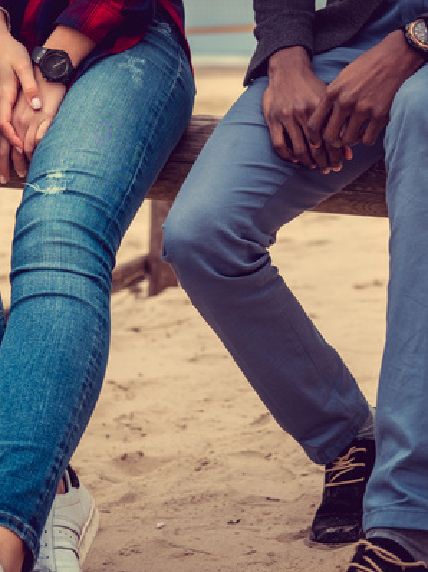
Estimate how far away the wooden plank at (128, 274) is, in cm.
444.3
